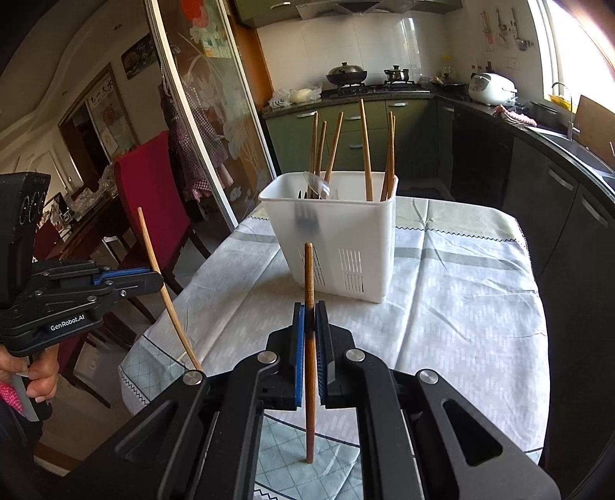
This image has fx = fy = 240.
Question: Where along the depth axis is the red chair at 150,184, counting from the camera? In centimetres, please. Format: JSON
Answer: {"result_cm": 88.5}

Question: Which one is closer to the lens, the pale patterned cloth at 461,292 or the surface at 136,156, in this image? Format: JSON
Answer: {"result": "pale patterned cloth at 461,292"}

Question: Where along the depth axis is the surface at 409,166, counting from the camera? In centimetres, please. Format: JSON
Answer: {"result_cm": 165.2}

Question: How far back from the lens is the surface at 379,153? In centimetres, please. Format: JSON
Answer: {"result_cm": 162.5}

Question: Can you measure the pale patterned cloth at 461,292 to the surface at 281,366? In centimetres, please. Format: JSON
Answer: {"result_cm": 29.9}

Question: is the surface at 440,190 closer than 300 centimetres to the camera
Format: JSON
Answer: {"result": true}

